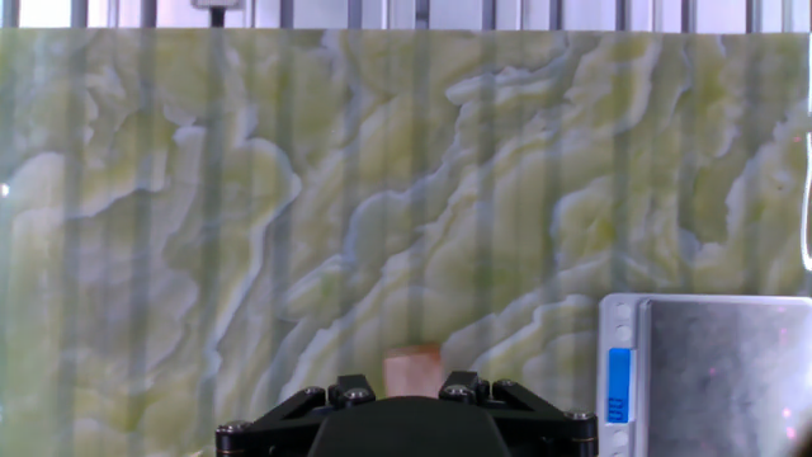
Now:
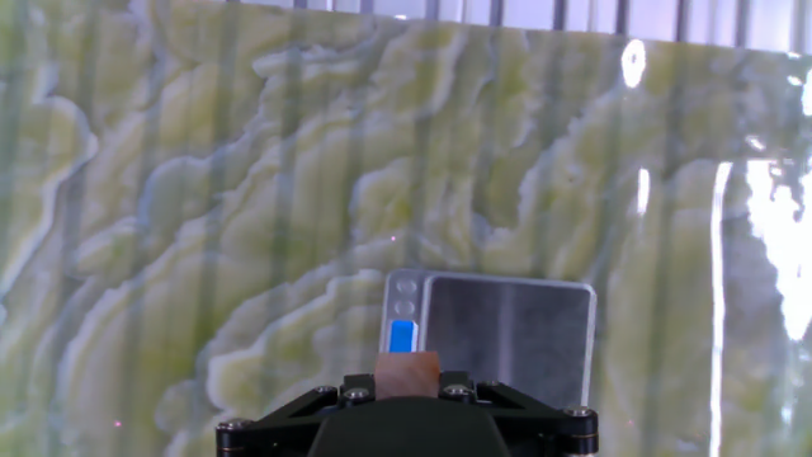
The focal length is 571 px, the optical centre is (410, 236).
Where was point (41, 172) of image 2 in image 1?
[246, 215]
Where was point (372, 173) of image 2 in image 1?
[572, 194]
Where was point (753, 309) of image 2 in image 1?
out of view
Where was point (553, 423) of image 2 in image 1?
on the gripper
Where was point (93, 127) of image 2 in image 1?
[295, 167]
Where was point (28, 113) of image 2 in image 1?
[230, 157]
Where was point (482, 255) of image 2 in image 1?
[692, 273]
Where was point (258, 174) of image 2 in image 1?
[458, 203]
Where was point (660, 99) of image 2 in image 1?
out of view
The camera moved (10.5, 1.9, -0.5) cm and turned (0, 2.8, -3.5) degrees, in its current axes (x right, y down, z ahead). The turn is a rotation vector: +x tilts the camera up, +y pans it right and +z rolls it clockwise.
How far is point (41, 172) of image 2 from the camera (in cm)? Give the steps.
Match in image 1: (246, 215)
Lens distortion: small
Without the rotation = (246, 215) rotated by (0, -2.8, 3.5) degrees = (217, 204)
Shift in x = 217 - 41 = 176 px
Pixels from centre = 217 - 410 = -193 px
Depth = (focal length · move right - pixels from centre · move ahead) / shift = (571 · 10.5 - (-193) · (-0.5)) / 176 = (5995.5 - 96.5) / 176 = 5899 / 176 = 33.5 cm
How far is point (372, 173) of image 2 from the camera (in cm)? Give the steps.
Match in image 1: (572, 194)
Lens distortion: small
Without the rotation = (572, 194) rotated by (0, -2.8, 3.5) degrees = (544, 204)
Shift in x = 544 - 372 = 172 px
Pixels from centre = 544 - 410 = 134 px
Depth = (focal length · move right - pixels from centre · move ahead) / shift = (571 · 10.5 - 134 · (-0.5)) / 172 = (5995.5 - (-67)) / 172 = 6062.5 / 172 = 35.2 cm
